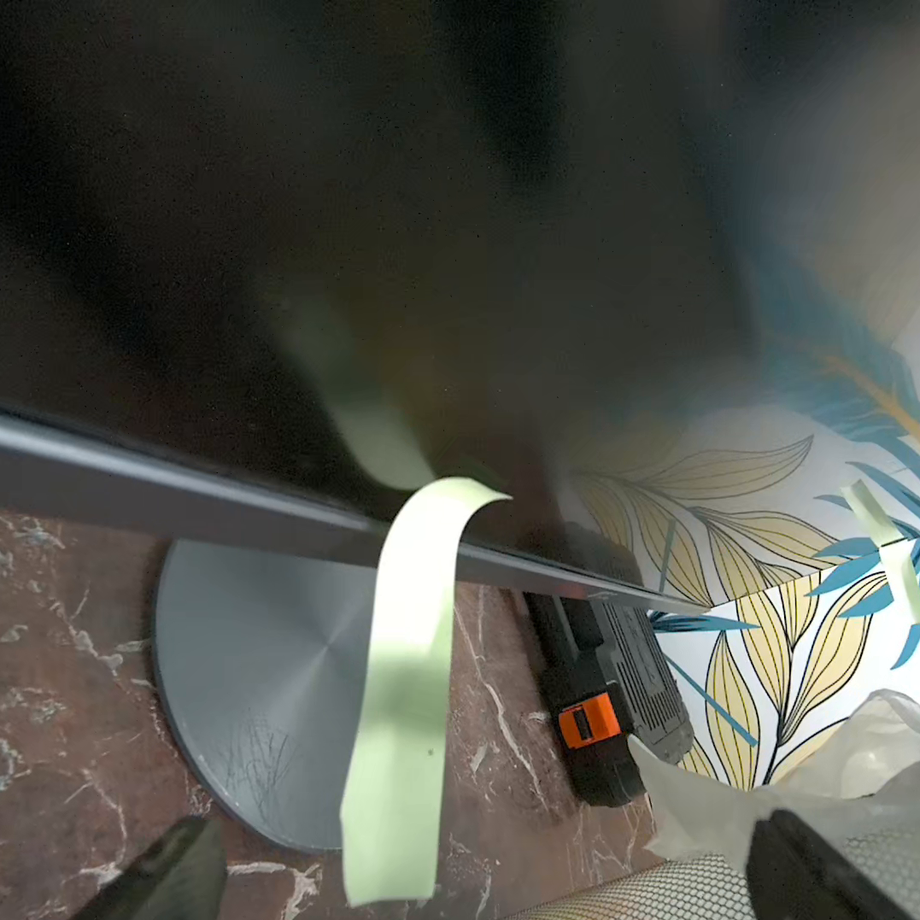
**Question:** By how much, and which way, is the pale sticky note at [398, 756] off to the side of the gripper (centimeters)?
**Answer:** left 1.5

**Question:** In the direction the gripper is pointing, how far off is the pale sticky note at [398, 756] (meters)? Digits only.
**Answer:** 0.007

